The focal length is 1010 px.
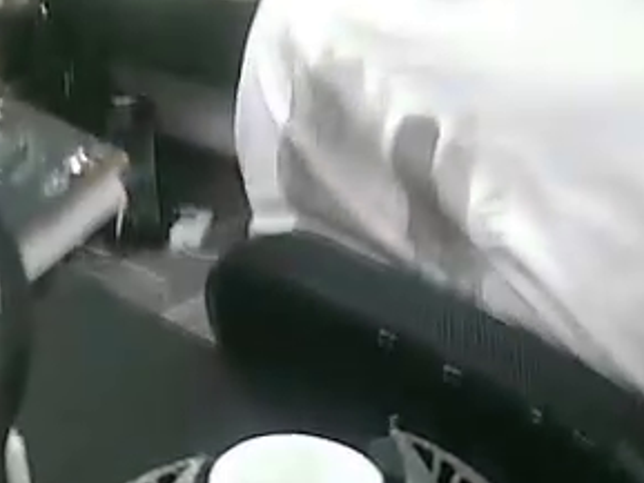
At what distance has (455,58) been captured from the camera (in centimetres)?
52.6

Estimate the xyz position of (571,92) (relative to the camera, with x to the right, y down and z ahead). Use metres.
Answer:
(0.120, -0.072, 0.490)

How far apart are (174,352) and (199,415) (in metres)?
0.073

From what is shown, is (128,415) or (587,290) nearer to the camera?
(587,290)

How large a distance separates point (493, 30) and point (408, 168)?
8.4 centimetres

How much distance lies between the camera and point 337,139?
1.906 feet

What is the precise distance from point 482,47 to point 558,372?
171 millimetres

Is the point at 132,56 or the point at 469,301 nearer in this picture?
the point at 469,301

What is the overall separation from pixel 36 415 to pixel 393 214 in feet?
0.813

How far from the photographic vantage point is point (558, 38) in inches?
19.73

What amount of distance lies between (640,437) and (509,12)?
225mm

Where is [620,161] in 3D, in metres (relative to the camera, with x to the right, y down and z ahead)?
(0.142, -0.038, 0.482)

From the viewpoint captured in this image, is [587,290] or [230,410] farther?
[230,410]

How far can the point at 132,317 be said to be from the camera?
0.718 meters

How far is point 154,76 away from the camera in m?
2.573

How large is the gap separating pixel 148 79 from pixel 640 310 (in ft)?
7.299

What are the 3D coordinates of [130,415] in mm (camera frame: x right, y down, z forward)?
(-116, 106, 614)

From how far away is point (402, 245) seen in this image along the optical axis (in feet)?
1.876

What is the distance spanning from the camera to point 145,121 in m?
2.577

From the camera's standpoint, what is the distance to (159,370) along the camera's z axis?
25.86 inches

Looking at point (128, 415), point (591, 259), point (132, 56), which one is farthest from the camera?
point (132, 56)

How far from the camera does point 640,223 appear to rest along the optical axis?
48.1 cm

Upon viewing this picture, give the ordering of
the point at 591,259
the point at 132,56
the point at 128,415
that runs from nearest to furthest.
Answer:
the point at 591,259 < the point at 128,415 < the point at 132,56
